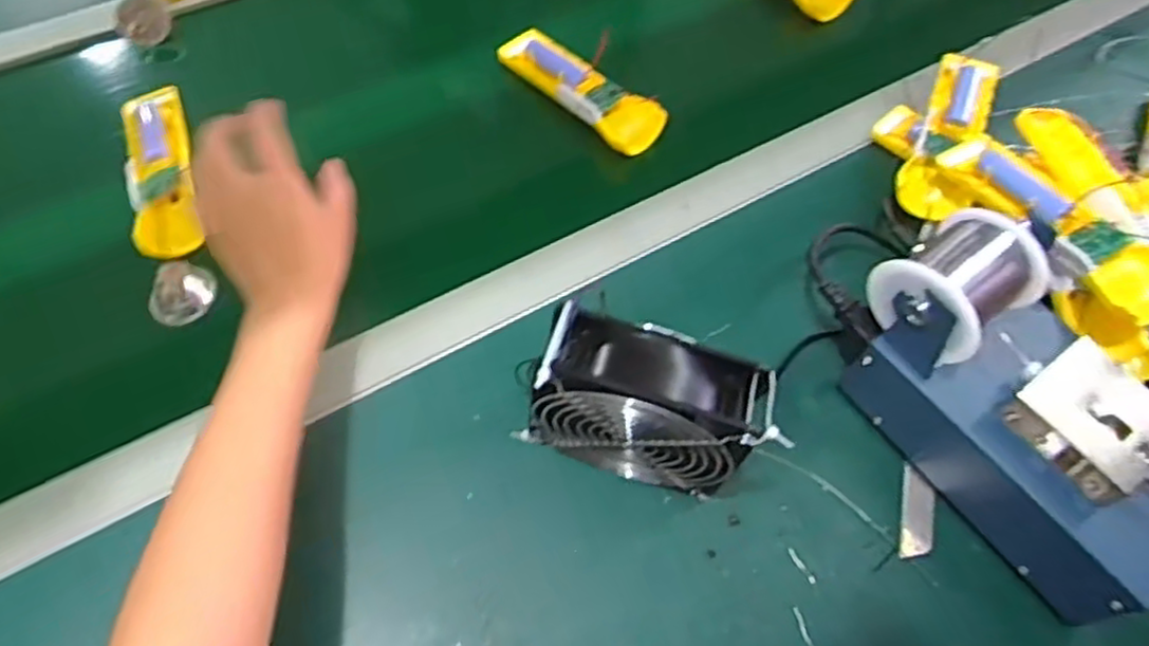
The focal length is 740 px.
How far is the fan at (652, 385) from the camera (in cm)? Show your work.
Edges: (542, 358), (790, 445)
True span ≈ 15.3 cm
Span in the image = √((790 − 542)² + (445 − 358)²) = 263 px
Distance = focal length × true span / span in the image = 740 × 15.3 / 263 = 43.0 cm
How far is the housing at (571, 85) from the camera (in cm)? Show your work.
Edges: (516, 35), (656, 141)
True span ≈ 15.4 cm
Span in the image = √((656 − 516)² + (141 − 35)²) = 176 px
Distance = focal length × true span / span in the image = 740 × 15.4 / 176 = 64.8 cm
